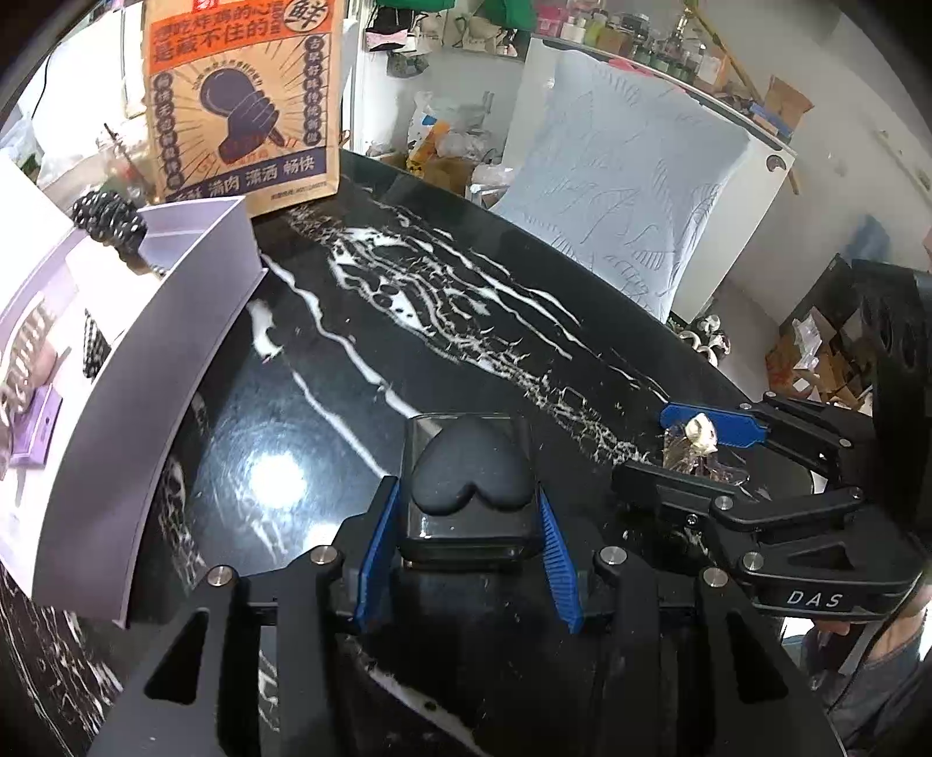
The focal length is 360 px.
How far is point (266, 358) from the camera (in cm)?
16.3
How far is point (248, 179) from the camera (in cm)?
20.2
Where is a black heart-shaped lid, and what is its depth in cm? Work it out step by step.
Location: (470, 458)
Edge pixels: (414, 468), (527, 460)
Size in pixels = sqrt((527 - 414)**2 + (468 - 460)**2) = 113 px
Real size ~ 3.3 cm
Depth = focal length * real size / size in pixels = 360 * 3.3 / 113 = 10.5 cm
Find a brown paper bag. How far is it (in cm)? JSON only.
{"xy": [267, 121], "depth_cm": 17.6}
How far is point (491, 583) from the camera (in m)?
0.123
